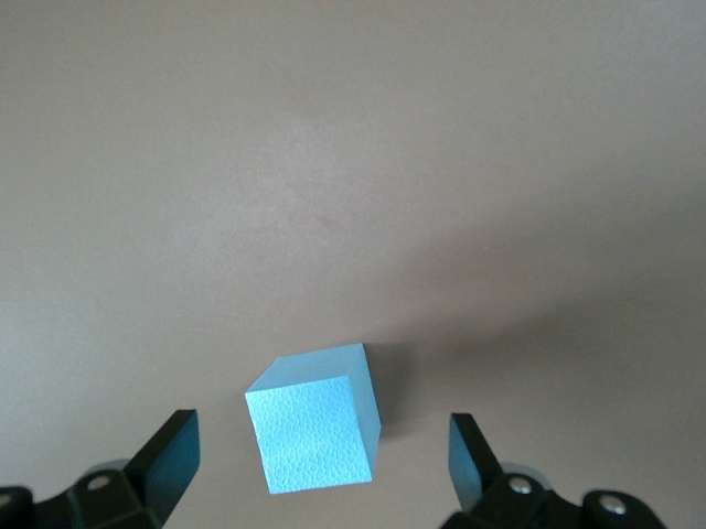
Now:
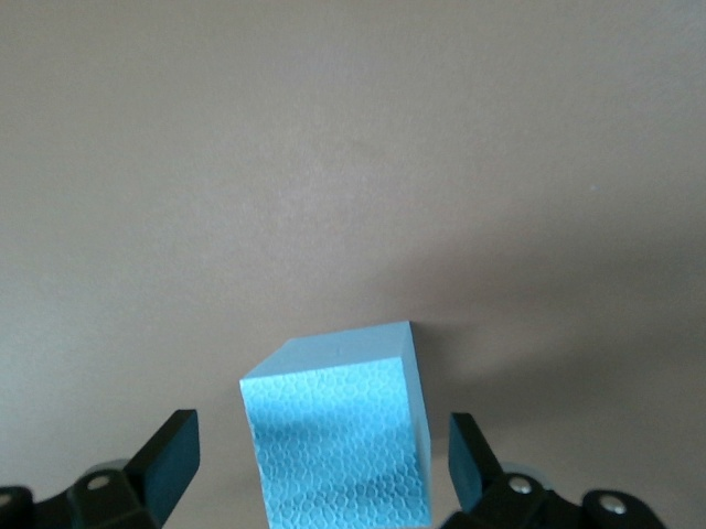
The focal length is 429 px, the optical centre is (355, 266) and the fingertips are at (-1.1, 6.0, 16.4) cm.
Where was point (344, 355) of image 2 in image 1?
[313, 373]
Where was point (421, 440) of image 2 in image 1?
[364, 427]
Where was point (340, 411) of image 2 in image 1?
[311, 411]
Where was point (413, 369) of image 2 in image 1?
[362, 378]
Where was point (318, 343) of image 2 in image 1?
[297, 361]
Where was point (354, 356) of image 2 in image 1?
[320, 374]
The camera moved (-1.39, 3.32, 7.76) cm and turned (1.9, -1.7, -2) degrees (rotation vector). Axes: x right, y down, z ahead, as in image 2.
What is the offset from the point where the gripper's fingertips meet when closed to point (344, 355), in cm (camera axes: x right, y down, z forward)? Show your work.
Same point in image 1: (313, 373)
Lens distortion: small
With the camera's turn undone = (313, 373) rotated by (-1.9, 1.7, 2) degrees = (322, 387)
Disparity in y = 387 - 355 = 32 px
Pixels from centre = 387 - 266 = 121 px
Depth = (focal length × move down - pixels from centre × move ahead) / disparity = (429 × 3.32 - 121 × 7.76) / 32 = (1424.28 - 938.96) / 32 = 485.32 / 32 = 15.2 cm
Right of the camera = (x - centre x) × depth / focal length = (344 - 355) × 15.2 / 429 = -0.4 cm
Down from the camera = (y - centre y) × depth / focal length = (355 - 266) × 15.2 / 429 = 3.2 cm
From the fingertips = (right, down, depth) - fingertips = (-0.4, 3.2, 15.2) - (-1.1, 6.0, 16.4) = (0.7, -2.8, -1.2) cm
Would closing now pinch that exact spot? no
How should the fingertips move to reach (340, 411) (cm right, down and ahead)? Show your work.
Same point in image 1: (311, 411)
Lens distortion: small
With the camera's turn undone = (311, 411) rotated by (-1.9, 1.7, 2) degrees = (318, 425)
Disparity in x = 318 - 340 = -22 px
Pixels from centre = 318 - 355 = -37 px
Depth = (focal length × move right - pixels from centre × move ahead) / disparity = (429 × (-1.39) - (-37) × 7.76) / (-22) = (-596.31 - (-287.12)) / (-22) = -309.19 / (-22) = 14.1 cm
Right of the camera = (x - centre x) × depth / focal length = (340 - 355) × 14.1 / 429 = -0.5 cm
Down from the camera = (y - centre y) × depth / focal length = (411 - 266) × 14.1 / 429 = 4.8 cm
From the fingertips = (right, down, depth) - fingertips = (-0.5, 4.8, 14.1) - (-1.1, 6.0, 16.4) = (0.6, -1.2, -2.3) cm
Would closing now pinch that exact spot? maybe
